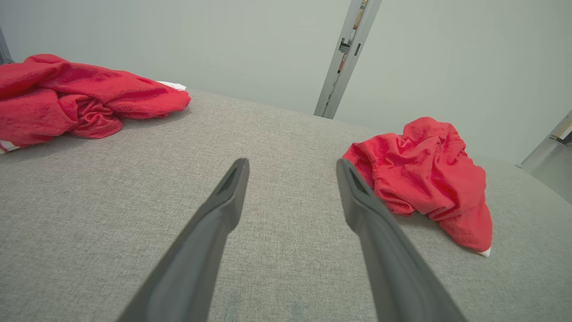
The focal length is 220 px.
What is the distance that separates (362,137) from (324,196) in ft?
0.695

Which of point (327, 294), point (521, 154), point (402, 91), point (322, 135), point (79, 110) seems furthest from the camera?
point (521, 154)

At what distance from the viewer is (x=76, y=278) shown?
0.464 feet

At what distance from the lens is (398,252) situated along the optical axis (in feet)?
0.202

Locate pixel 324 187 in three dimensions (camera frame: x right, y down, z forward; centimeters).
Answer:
(4.6, 4.1, 26.4)

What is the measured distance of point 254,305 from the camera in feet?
0.514

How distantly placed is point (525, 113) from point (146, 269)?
4.015ft

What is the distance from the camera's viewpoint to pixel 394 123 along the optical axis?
799mm

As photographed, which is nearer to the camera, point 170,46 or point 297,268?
point 297,268

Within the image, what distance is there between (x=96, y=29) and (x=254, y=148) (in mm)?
673

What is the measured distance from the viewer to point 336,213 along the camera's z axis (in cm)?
23.7

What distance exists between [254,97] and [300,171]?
0.507 meters

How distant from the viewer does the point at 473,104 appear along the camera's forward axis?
30.08 inches

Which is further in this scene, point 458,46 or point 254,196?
point 458,46

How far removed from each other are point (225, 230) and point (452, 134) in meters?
0.339

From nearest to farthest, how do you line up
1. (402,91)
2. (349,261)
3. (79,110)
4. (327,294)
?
(327,294), (349,261), (79,110), (402,91)

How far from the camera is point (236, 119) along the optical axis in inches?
13.87

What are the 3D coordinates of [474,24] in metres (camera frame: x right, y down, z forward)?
(0.561, -0.386, 0.620)

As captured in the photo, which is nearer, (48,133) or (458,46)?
(48,133)

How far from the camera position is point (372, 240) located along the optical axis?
68 mm

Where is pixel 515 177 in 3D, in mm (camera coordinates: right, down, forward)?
(509, 53, 461)

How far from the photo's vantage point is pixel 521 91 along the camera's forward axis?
740 millimetres

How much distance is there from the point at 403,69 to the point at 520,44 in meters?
0.384
